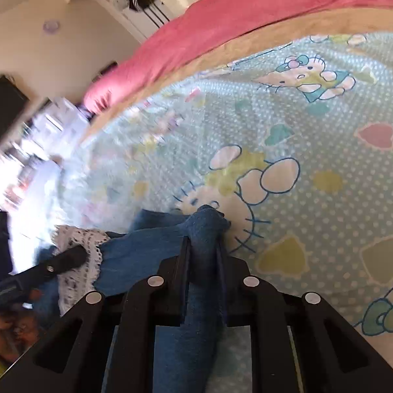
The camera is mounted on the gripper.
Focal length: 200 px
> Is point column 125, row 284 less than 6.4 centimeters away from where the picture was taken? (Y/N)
N
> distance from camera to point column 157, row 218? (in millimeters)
173 millimeters
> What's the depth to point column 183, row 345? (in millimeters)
96 millimeters
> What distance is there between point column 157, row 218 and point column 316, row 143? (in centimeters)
15 centimeters
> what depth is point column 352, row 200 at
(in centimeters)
10 centimeters
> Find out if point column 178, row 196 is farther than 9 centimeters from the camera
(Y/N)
Y
